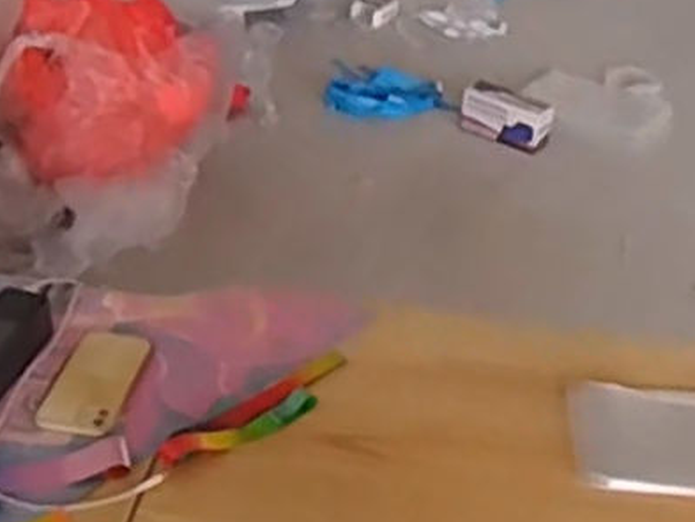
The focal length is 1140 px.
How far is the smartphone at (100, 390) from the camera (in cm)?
114.3
